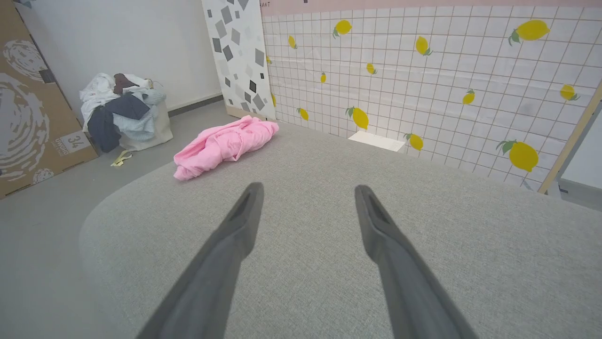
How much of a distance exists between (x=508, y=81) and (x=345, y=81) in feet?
1.82

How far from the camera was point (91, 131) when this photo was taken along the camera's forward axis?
123.9cm

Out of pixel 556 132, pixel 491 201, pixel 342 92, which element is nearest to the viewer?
pixel 491 201

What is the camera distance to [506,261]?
257 millimetres

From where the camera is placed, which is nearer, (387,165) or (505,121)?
(387,165)

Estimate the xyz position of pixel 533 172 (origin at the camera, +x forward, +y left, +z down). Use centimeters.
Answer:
(72.7, -74.6, 1.3)

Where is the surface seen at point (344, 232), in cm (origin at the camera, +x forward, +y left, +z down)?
(30.7, -5.6, 8.4)

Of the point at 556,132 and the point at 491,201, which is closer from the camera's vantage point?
the point at 491,201

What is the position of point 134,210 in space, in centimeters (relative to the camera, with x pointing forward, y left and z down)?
(39.9, 29.4, 7.4)

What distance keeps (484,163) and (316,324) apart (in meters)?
0.88

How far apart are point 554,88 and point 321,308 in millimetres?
854

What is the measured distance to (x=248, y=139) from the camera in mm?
474

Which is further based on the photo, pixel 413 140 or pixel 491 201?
pixel 413 140

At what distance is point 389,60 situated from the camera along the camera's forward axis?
33.70 inches

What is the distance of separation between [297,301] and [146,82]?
1.58 meters

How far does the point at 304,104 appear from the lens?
122.3cm

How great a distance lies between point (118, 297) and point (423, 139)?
0.99 m

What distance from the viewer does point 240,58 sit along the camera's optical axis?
1.37 m

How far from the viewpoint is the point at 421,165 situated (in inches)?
17.05

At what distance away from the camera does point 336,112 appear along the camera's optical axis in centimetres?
111.9

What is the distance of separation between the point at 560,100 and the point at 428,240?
70.4cm

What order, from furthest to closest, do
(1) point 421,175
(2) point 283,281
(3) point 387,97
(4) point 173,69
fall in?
(4) point 173,69, (3) point 387,97, (1) point 421,175, (2) point 283,281

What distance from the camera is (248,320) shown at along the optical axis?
0.782ft
